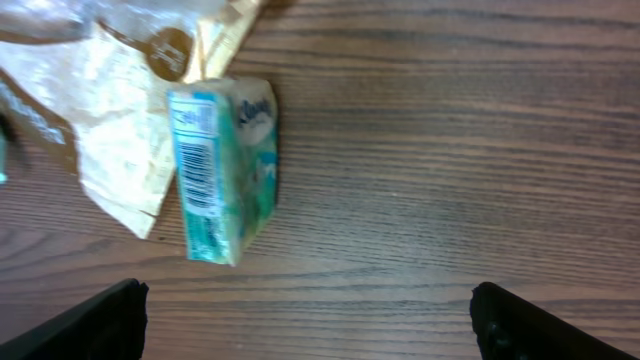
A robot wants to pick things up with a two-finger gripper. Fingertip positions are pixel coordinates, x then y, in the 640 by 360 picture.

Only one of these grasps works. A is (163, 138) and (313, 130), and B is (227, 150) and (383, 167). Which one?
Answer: A

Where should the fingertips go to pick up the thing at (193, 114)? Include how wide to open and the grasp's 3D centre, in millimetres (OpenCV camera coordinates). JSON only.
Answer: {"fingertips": [[224, 62], [260, 246]], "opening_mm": 89, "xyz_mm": [-34, -7, 150]}

